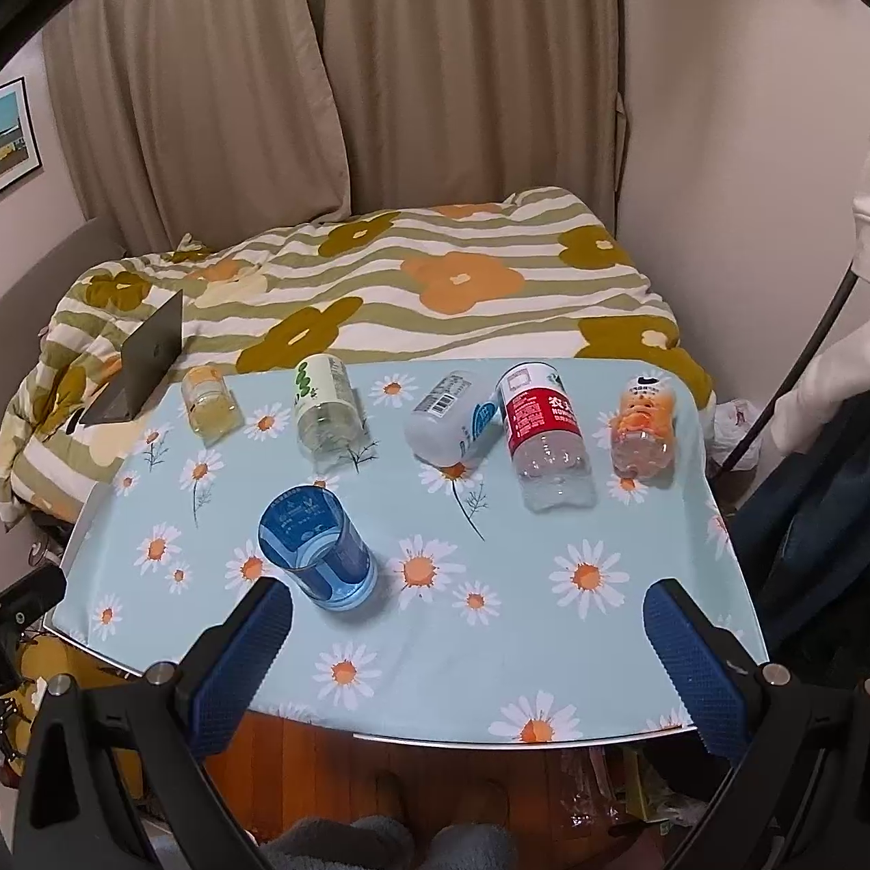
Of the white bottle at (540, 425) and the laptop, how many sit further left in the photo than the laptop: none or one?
none
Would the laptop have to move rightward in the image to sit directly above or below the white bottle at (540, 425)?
yes
